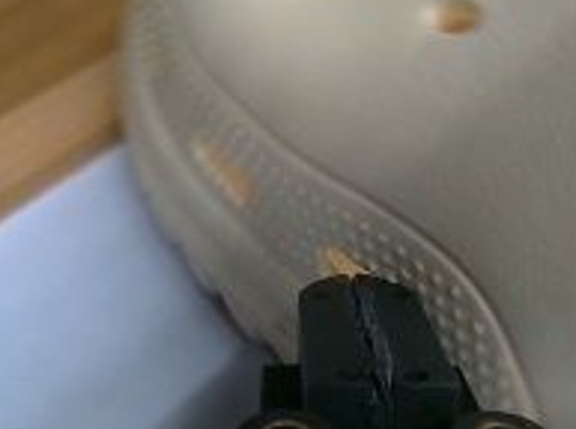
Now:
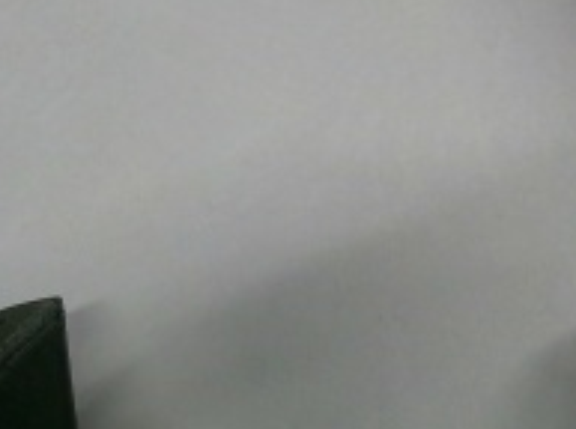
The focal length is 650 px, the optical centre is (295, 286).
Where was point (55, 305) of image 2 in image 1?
on the gripper
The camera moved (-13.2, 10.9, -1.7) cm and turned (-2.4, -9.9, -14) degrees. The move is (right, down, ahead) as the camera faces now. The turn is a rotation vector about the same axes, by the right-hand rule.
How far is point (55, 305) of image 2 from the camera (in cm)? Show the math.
Same point in image 1: it moves with the camera, so can't triangulate
Depth by eye ≈ 8.6 cm
